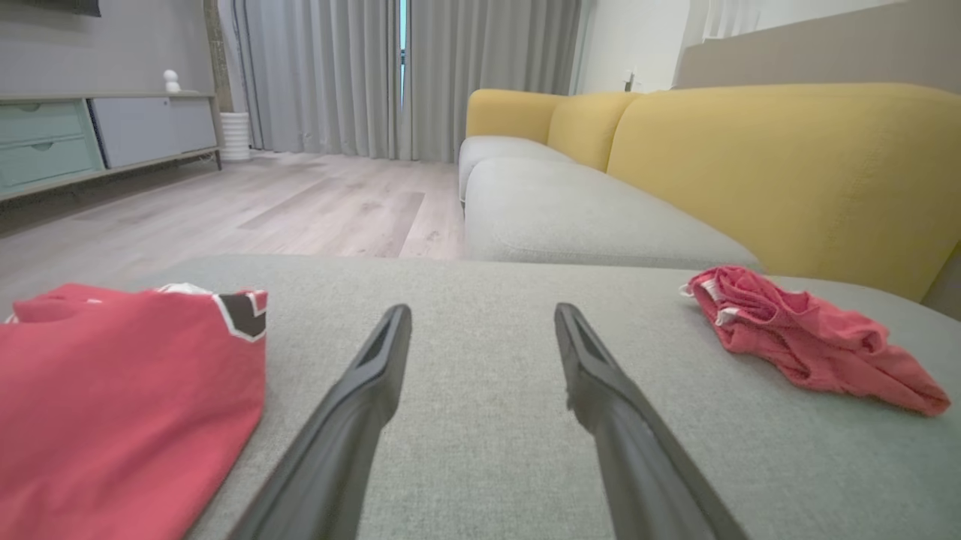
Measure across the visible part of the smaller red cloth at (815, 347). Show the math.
Actual span ~ 6.6 cm
Edge pixels: (800, 386), (832, 304)
Span in pixels = sqrt((832 - 800)**2 + (386 - 304)**2) = 88 px
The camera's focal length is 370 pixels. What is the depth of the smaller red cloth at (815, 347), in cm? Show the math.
Distance from the camera = focal length * actual span / span in pixels = 370 * 6.6 / 88 = 27.8 cm
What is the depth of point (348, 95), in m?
3.281
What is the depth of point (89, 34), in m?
1.788
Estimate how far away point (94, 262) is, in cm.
115.9
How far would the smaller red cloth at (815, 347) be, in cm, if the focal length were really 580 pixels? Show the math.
Distance from the camera = focal length * actual span / span in pixels = 580 * 6.6 / 88 = 43.5 cm
